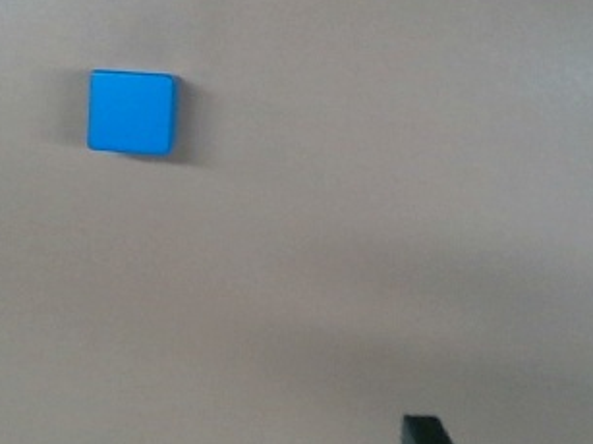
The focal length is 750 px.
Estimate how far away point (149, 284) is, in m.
0.52
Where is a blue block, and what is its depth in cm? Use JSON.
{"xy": [132, 105], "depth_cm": 45.4}
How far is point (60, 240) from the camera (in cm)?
51.5
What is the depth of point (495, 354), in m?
0.53
